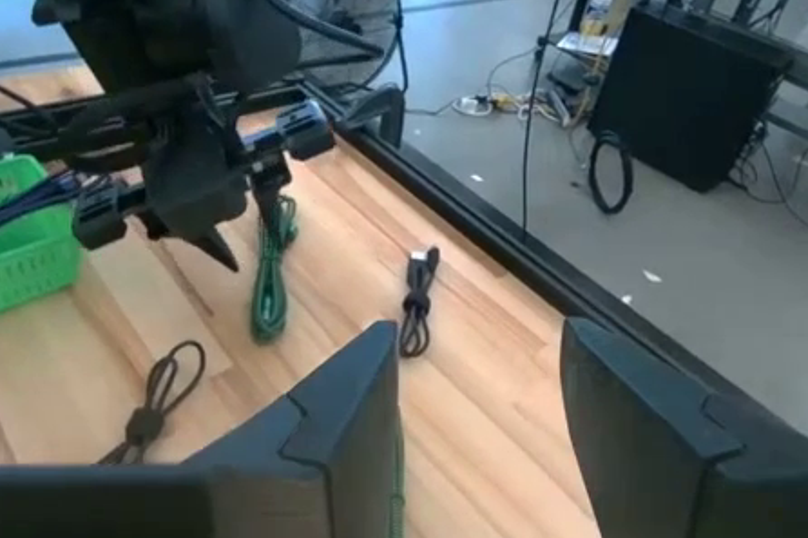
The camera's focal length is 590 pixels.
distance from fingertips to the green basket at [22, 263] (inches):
16
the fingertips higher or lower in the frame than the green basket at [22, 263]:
lower
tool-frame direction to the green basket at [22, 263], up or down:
down
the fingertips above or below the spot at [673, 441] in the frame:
above
